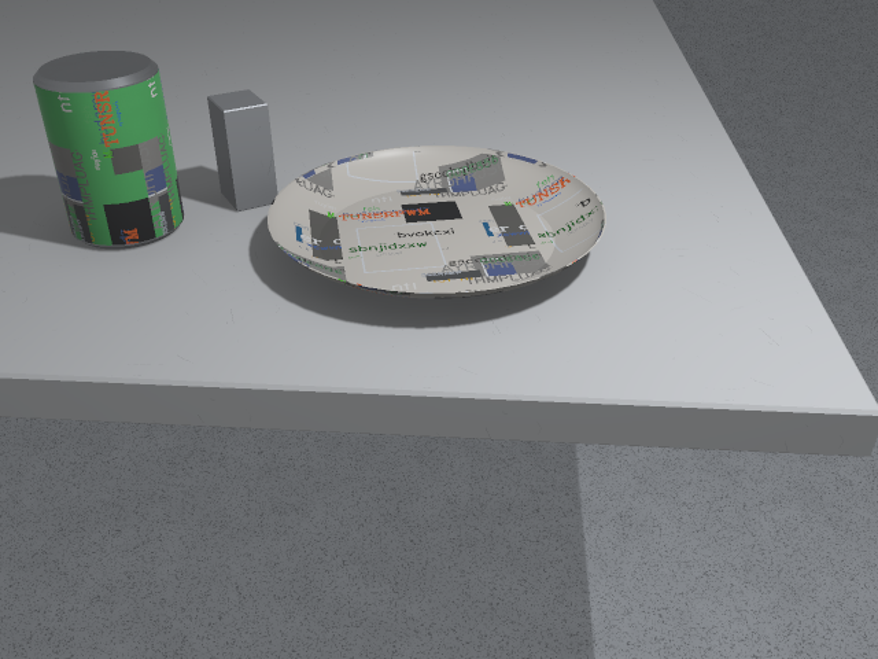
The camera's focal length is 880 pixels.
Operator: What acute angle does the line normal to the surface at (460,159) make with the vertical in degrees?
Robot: Around 37°
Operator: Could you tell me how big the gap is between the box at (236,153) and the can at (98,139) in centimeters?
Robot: Around 3.5 cm
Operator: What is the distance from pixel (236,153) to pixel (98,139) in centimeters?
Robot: Around 9.7 cm
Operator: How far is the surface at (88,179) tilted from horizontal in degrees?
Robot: Around 90°
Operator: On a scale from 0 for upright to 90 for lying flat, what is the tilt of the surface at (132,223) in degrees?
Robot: Around 0°
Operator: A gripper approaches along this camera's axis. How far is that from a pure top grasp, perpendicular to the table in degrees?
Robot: Around 57°
